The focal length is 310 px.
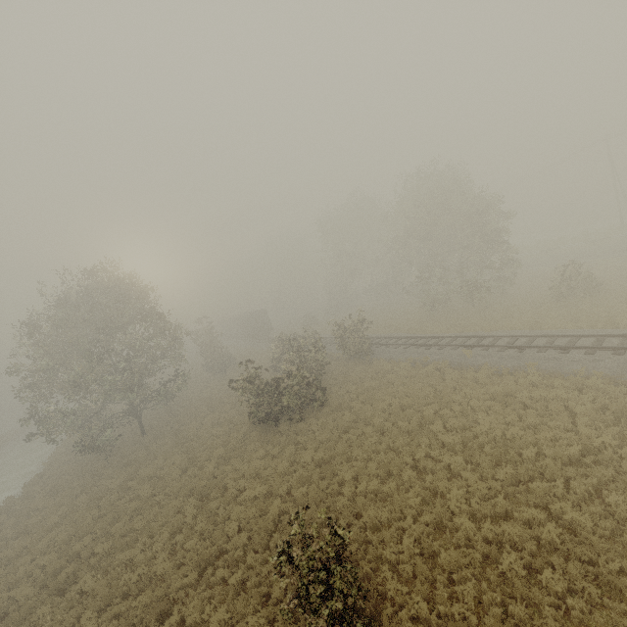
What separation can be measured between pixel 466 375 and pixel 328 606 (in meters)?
14.1

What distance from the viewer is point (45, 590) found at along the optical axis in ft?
43.4

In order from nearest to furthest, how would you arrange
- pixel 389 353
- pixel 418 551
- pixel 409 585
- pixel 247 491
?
pixel 409 585
pixel 418 551
pixel 247 491
pixel 389 353

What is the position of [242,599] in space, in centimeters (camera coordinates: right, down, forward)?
(-218, 877, 962)

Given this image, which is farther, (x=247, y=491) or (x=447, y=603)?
(x=247, y=491)

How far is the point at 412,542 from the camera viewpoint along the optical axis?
30.8 ft

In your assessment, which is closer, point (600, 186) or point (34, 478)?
point (34, 478)

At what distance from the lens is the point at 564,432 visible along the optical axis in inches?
465

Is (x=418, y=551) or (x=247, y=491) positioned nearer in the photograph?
(x=418, y=551)

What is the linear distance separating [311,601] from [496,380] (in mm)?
14025

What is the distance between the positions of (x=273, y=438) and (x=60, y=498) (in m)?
15.3

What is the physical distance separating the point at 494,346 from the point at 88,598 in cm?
2293

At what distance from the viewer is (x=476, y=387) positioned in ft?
54.3

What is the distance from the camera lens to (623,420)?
37.5ft

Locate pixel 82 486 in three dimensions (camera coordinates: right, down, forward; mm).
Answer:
(-15903, 11919, 21609)

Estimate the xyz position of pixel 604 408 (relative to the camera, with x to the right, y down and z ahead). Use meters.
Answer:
(11.69, 3.79, 12.58)

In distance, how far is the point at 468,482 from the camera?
34.9 ft

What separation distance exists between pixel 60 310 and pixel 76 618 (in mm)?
17076

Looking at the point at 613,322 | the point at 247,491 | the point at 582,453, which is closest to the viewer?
the point at 582,453

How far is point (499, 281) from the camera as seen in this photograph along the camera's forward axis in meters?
28.2
